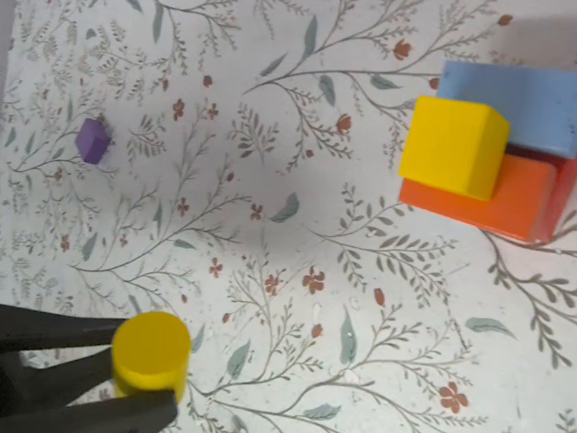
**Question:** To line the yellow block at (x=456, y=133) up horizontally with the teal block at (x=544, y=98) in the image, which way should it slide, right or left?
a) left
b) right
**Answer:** b

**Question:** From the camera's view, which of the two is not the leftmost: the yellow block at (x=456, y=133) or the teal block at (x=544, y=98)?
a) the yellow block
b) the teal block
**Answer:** b

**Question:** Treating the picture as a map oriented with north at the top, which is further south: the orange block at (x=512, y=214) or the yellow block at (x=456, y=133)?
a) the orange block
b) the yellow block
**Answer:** a

